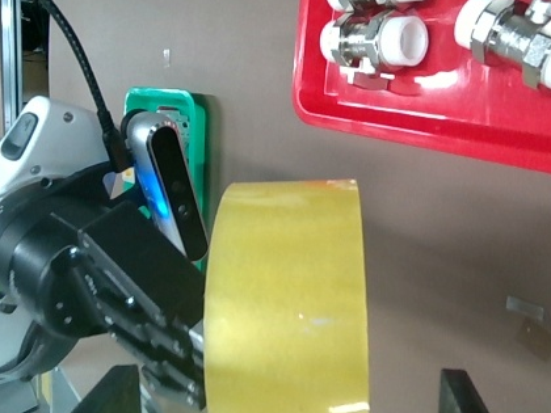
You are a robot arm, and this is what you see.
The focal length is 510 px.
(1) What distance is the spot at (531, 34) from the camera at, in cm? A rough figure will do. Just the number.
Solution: 32
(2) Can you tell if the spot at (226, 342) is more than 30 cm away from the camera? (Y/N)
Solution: N.
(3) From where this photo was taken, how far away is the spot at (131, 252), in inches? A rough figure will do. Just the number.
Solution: 10
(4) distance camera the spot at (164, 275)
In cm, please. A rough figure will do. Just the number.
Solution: 24
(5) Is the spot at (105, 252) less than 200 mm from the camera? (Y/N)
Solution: N.
